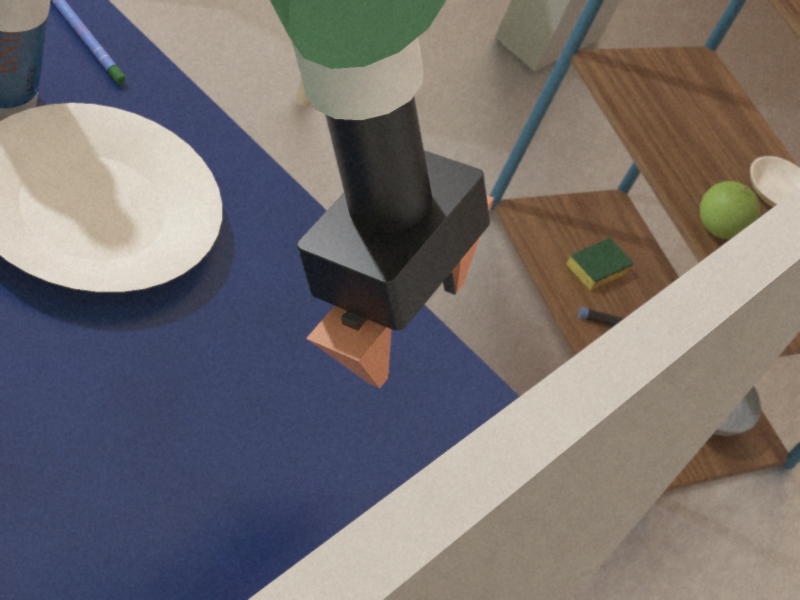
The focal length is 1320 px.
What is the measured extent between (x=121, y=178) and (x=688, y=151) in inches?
41.81

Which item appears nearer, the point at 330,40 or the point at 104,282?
the point at 330,40

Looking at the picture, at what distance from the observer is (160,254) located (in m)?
0.81

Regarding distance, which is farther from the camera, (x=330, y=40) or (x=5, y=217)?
(x=5, y=217)

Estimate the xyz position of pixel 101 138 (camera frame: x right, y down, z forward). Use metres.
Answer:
(-0.194, -0.105, 0.857)

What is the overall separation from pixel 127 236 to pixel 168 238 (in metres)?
0.03

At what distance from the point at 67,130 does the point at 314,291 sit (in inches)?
11.50

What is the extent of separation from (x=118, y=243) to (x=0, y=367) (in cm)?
11.7

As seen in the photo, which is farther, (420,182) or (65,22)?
(65,22)

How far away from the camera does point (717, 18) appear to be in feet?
8.49

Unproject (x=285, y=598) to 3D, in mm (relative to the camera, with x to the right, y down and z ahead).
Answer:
(-27, 71, 312)

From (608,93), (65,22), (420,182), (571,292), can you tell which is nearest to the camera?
(420,182)

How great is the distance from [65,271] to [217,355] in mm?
101

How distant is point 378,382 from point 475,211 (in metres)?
0.10

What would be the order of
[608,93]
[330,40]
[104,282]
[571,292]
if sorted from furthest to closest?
[571,292], [608,93], [104,282], [330,40]

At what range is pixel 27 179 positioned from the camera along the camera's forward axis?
823mm

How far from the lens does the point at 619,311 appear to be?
1.96 m

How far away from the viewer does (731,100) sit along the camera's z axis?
1.85m

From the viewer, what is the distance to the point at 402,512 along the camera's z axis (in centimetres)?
33.8

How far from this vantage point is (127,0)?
208.7 centimetres

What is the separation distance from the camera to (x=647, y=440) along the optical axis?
51.3cm

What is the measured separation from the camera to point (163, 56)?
3.085ft

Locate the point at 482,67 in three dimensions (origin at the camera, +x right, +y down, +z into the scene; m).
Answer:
(0.141, -0.398, 2.256)
